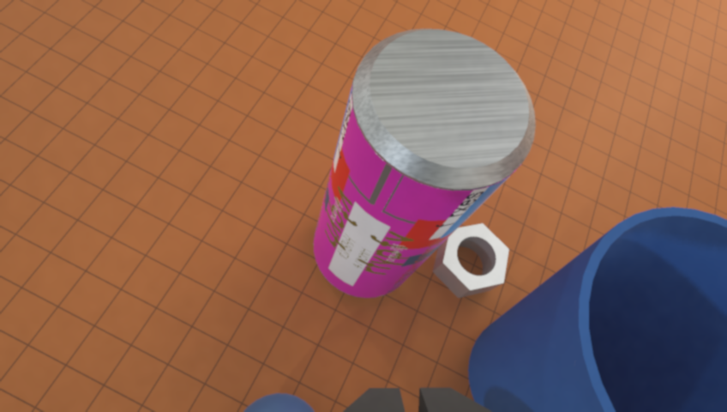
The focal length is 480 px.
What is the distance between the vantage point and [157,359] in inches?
8.43

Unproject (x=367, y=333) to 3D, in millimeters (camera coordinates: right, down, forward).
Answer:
(2, 62, 235)

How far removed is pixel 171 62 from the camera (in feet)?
0.91

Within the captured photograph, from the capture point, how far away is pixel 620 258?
181mm

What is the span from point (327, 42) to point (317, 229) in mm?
138

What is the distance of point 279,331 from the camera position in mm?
228

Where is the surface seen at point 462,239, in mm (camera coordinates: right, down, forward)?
(50, 17, 245)

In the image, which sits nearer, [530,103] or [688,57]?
[530,103]

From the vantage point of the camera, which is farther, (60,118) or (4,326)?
(60,118)

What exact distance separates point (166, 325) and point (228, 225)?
0.181ft

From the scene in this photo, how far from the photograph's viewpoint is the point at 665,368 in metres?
0.20

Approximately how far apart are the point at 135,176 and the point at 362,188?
15.4cm

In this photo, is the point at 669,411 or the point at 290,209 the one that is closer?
the point at 669,411

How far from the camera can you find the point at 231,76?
27.9cm

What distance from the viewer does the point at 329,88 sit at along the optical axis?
28.8cm

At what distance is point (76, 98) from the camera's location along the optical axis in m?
0.26

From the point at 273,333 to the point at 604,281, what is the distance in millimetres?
147
